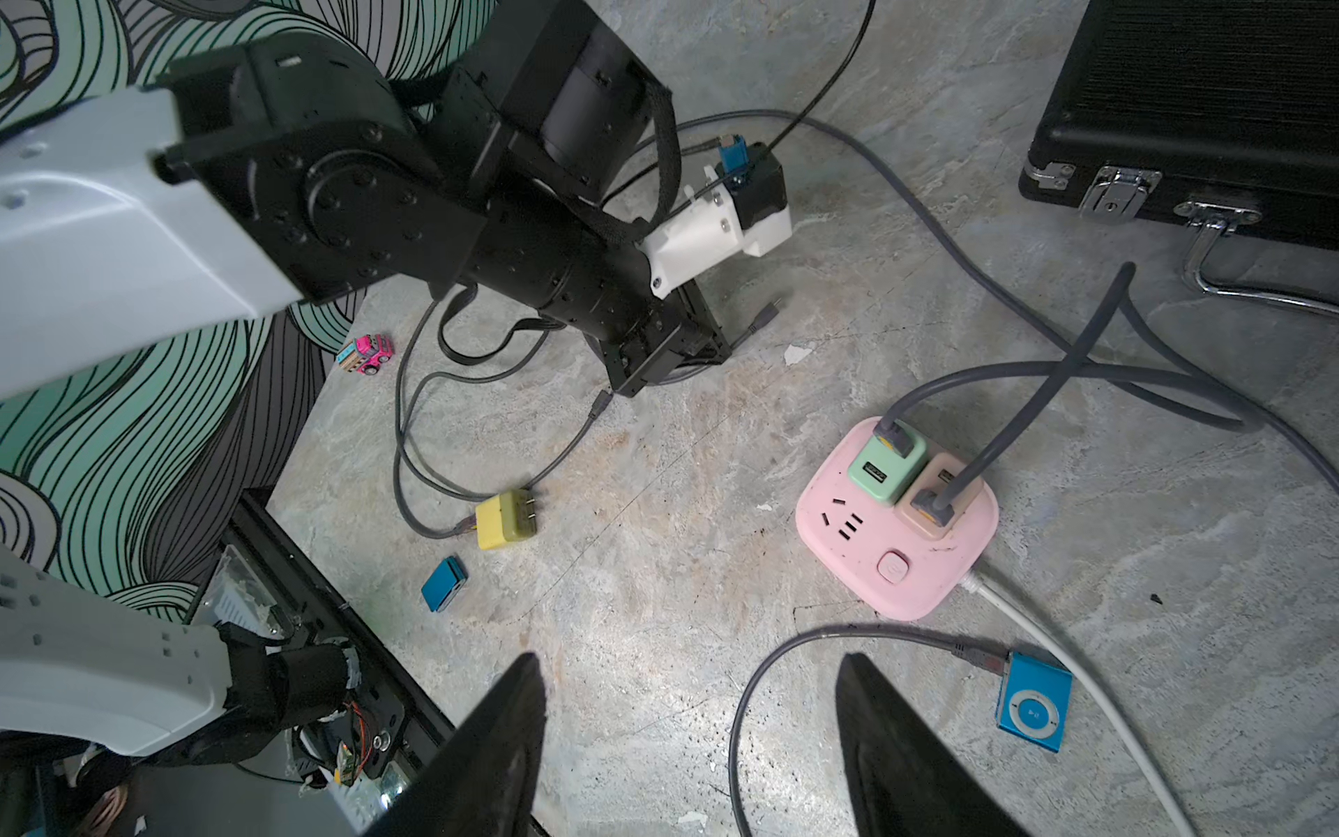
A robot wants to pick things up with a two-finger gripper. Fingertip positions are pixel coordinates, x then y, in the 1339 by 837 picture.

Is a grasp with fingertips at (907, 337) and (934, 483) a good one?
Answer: No

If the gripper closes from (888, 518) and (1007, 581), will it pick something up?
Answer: No

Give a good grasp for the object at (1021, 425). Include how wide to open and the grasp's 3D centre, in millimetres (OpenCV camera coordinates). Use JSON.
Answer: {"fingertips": [[1016, 365], [1084, 405]], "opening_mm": 29, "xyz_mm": [160, -12, 204]}

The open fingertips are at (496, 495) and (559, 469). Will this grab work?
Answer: No

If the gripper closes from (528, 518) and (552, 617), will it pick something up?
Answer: No

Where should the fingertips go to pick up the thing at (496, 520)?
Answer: [[503, 477], [524, 566]]

